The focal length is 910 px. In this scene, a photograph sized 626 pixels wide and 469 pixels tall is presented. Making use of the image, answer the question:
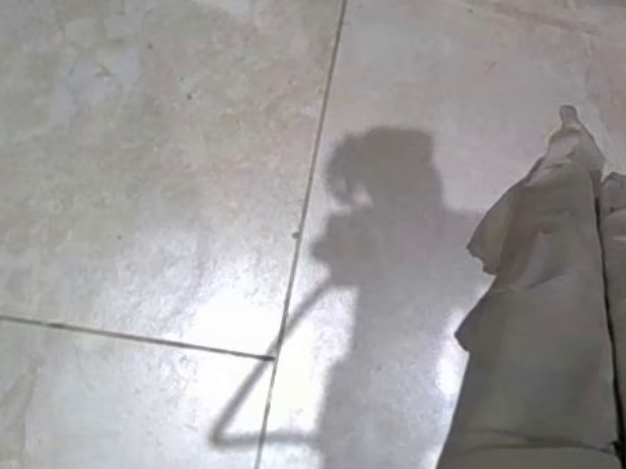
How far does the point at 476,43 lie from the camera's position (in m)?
0.826

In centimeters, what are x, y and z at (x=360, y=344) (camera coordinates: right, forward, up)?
(4.3, 80.7, -9.6)

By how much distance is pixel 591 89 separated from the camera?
827 millimetres

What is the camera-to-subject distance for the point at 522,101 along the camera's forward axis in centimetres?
82.4

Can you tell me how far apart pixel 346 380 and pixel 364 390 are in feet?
0.059

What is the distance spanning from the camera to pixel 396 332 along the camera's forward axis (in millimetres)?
808

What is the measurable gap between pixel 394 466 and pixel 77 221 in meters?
0.338

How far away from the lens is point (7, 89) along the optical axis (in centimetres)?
81.4

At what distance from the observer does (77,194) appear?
2.658 ft

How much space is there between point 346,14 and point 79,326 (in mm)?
349

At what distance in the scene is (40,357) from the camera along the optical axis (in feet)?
2.633

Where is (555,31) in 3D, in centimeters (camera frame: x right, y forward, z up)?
(22.7, 82.9, 19.2)

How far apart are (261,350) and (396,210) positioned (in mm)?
168

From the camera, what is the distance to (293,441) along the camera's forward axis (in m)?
0.801

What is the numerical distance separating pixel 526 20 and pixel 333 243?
274mm

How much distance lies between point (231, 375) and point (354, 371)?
10.4cm

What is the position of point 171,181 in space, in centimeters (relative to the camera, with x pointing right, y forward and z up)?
(-11.5, 81.3, 4.6)

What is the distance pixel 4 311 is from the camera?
804mm
